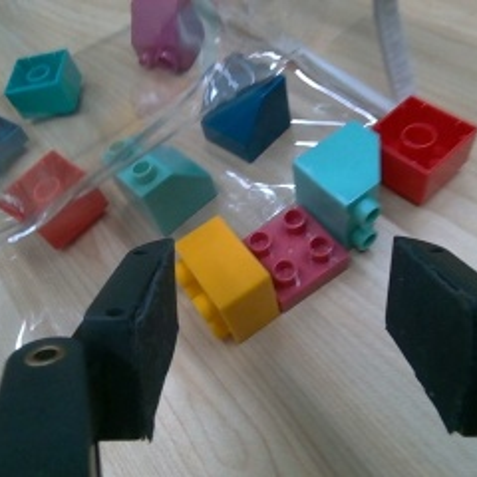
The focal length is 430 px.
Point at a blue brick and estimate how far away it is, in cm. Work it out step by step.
Position in the image: (338, 167)
Opposite edges: (336, 132), (336, 239)
Size in the image = 239 − 132 = 107 px
True size ≈ 4.0 cm
Depth = focal length × true size / size in the image = 430 × 4.0 / 107 = 16.1 cm
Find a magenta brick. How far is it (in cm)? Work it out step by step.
Position in the image: (303, 259)
Opposite edges: (271, 219), (319, 287)
Size in the image = √((319 − 271)² + (287 − 219)²) = 83 px
True size ≈ 3.2 cm
Depth = focal length × true size / size in the image = 430 × 3.2 / 83 = 16.6 cm
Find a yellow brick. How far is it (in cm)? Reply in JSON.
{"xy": [223, 279], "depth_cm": 13.8}
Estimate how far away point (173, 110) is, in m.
0.23
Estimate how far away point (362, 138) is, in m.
0.16
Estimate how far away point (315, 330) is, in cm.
15.6
